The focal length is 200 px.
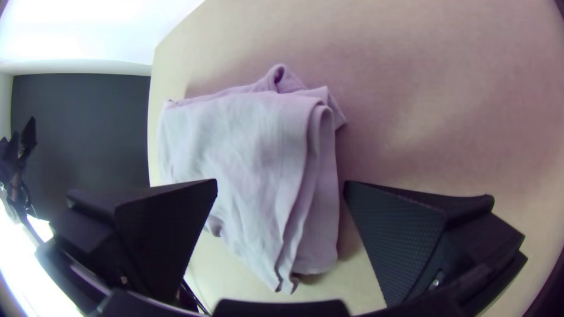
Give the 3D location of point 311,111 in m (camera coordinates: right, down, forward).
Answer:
(0.014, -0.010, 0.089)

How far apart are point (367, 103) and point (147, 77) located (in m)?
1.75

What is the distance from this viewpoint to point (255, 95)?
107 mm

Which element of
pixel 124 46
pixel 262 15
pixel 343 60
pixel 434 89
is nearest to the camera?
pixel 434 89

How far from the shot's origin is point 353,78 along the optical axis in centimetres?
12.3

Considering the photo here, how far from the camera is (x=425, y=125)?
0.305 ft

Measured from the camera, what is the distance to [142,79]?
1.33 metres

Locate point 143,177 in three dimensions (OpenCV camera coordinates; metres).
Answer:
(-1.104, 0.351, 1.325)

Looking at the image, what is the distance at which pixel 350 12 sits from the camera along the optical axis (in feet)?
0.39

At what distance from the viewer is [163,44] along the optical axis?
19.01 inches

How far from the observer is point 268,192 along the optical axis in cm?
10.4

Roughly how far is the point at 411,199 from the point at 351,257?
0.10 meters

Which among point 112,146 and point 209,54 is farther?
point 112,146

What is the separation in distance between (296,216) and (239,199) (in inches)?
1.48

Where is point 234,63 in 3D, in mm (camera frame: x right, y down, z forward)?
(-53, -80, 215)

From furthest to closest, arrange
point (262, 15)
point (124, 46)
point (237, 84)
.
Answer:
1. point (124, 46)
2. point (237, 84)
3. point (262, 15)

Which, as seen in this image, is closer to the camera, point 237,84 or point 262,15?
point 262,15

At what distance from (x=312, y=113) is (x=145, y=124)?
168.2cm

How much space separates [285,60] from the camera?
16.3 cm

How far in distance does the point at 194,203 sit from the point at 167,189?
0.057ft

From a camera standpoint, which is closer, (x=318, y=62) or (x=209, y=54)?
(x=318, y=62)

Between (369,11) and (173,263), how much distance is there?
17.8 cm

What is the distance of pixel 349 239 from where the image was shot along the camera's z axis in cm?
12.6
